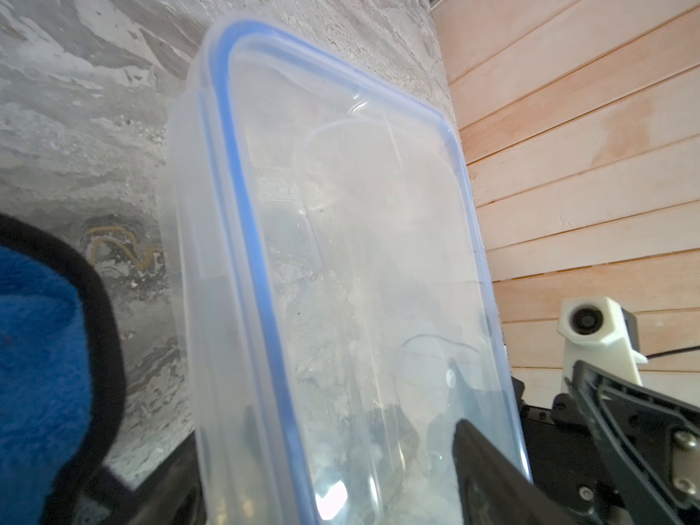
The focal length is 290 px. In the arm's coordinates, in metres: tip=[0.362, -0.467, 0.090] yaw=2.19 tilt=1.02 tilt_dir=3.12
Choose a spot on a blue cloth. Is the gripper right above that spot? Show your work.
Blue cloth: pixel (1, 364)
Going straight down, the gripper lands at: (236, 410)
Gap right in the picture ≈ -0.080 m
Gap up in the picture ≈ 0.021 m
Picture right, in the arm's axes = (cos(yaw), sin(yaw)) = (cos(2.19), sin(2.19)) = (-0.580, 0.814)
Picture up, in the arm's axes = (-sin(yaw), cos(yaw)) = (-0.814, -0.580)
Move = gap right * picture right + gap up * picture up = -0.080 * (-0.580, 0.814) + 0.021 * (-0.814, -0.580) = (0.029, -0.077) m
Target = tip + move = (0.362, -0.467) + (0.029, -0.077) = (0.391, -0.544) m
Length of the move = sqrt(0.029^2 + (-0.077)^2) = 0.082 m
Lined up (within 0.02 m)? 0.082 >= 0.02, so no
